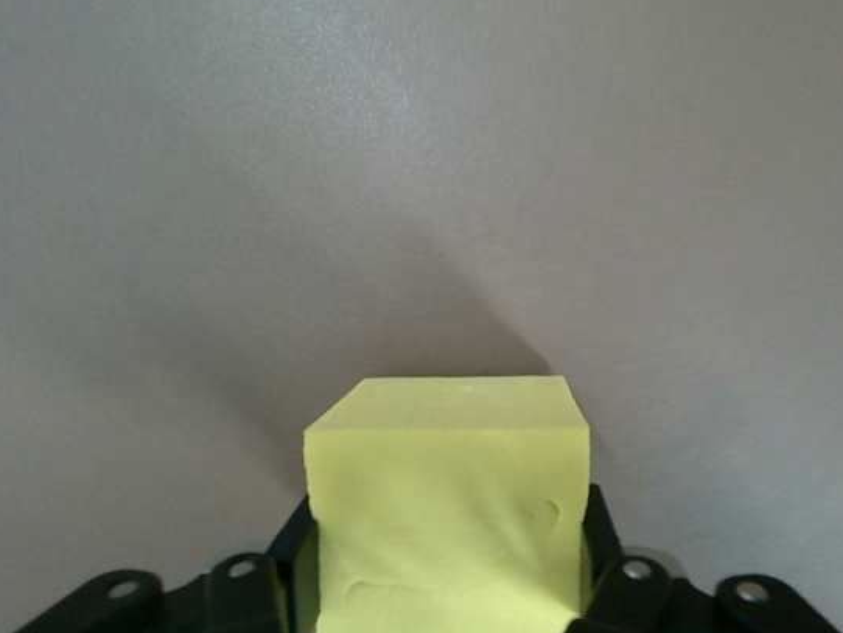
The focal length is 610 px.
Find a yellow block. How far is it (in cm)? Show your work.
Position in the image: (448, 484)
Endpoints: (321, 524), (580, 524)
Size in the image = 580 - 321 = 259 px
Physical size: about 5.7 cm
Distance = focal length * physical size / size in the image = 610 * 5.7 / 259 = 13.4 cm
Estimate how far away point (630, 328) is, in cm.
19.4
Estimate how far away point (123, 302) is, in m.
0.190
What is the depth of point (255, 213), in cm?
18.8
